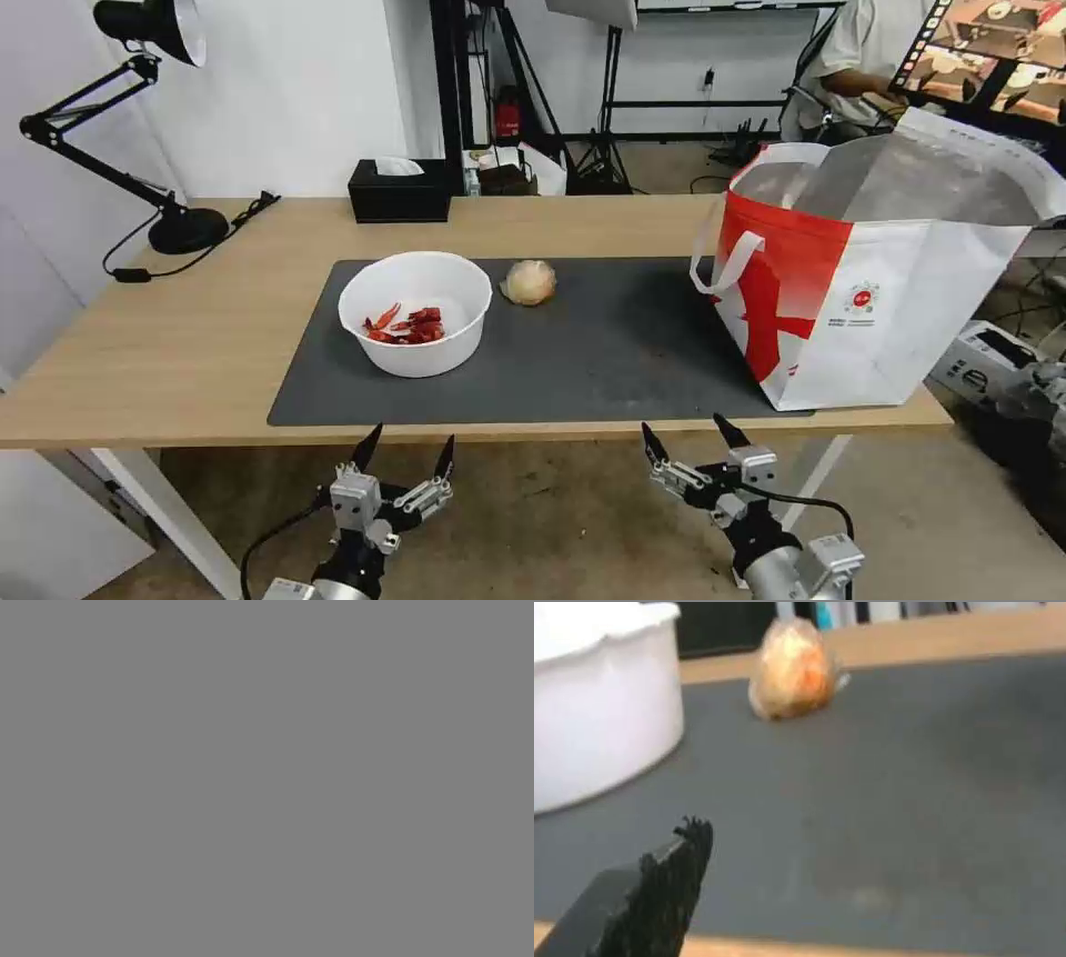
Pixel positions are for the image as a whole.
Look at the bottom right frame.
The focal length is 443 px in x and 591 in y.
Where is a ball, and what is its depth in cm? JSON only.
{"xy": [794, 682], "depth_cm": 44.6}
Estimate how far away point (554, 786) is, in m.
0.370
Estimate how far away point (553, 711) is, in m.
0.341
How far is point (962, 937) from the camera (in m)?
0.211
